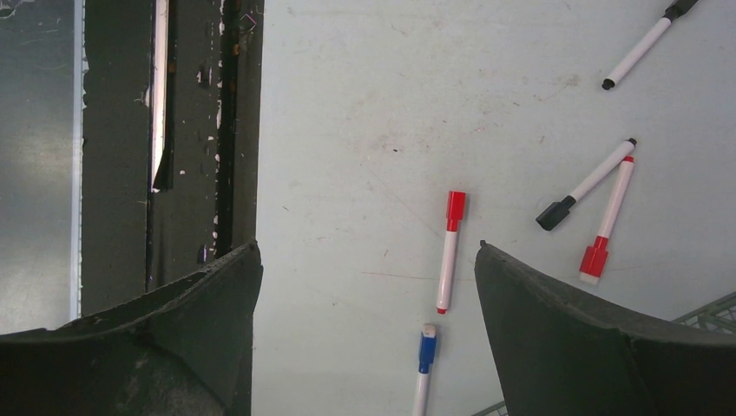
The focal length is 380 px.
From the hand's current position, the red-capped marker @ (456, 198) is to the right.
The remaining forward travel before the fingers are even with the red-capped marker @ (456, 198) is 0.120 m.
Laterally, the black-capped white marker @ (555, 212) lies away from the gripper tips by 0.156 m right.
